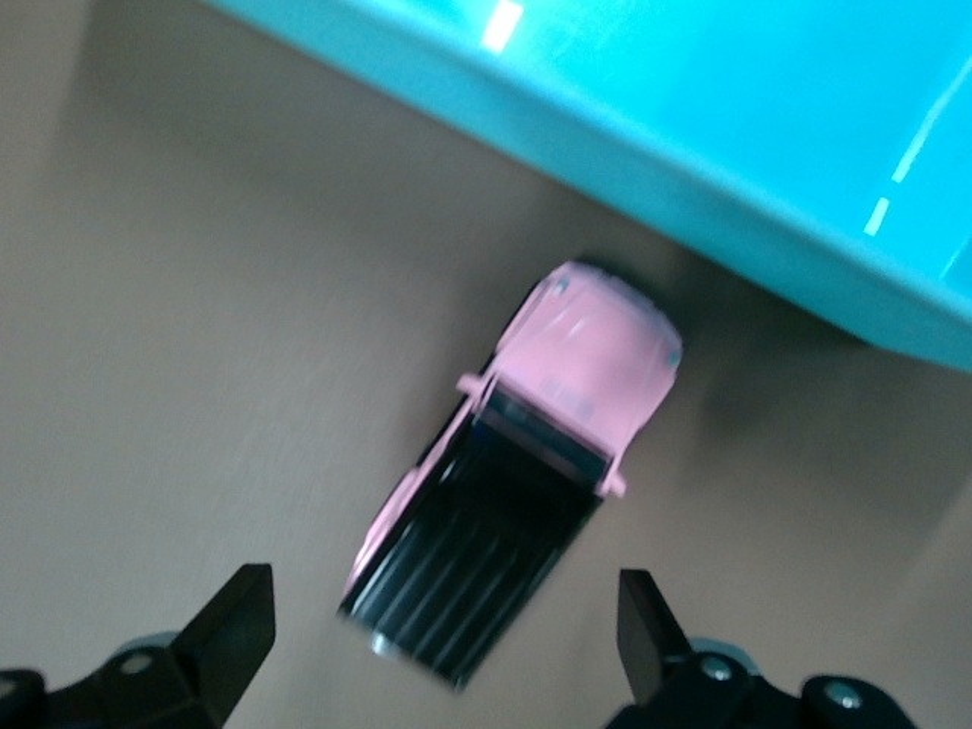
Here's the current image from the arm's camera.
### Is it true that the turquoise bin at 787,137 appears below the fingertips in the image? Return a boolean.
False

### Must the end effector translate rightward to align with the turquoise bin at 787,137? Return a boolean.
True

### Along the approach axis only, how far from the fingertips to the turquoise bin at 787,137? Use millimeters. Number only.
43

